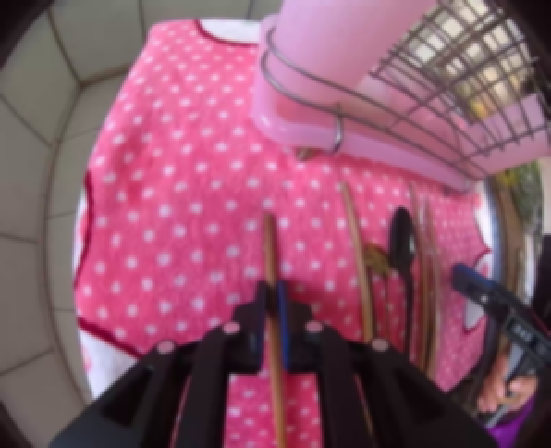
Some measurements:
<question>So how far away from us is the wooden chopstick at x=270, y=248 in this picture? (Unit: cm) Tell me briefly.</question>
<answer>Approximately 12.3 cm.</answer>
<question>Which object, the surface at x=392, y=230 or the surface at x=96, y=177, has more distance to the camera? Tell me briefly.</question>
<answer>My answer is the surface at x=392, y=230.</answer>
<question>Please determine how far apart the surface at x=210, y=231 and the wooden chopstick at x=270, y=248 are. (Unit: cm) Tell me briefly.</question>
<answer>Roughly 3.6 cm.</answer>
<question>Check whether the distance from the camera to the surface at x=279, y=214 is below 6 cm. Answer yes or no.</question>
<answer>No</answer>
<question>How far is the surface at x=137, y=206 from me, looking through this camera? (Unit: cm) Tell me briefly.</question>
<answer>It's about 10.7 cm away.</answer>
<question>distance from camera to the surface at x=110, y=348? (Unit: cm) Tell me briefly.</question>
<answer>Maybe 8.8 cm.</answer>
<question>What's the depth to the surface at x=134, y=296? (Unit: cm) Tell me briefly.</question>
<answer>About 9.9 cm from the camera.</answer>
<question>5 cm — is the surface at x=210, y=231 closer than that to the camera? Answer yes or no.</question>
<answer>No</answer>
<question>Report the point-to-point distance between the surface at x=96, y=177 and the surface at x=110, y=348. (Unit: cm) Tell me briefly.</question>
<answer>Around 10.8 cm.</answer>
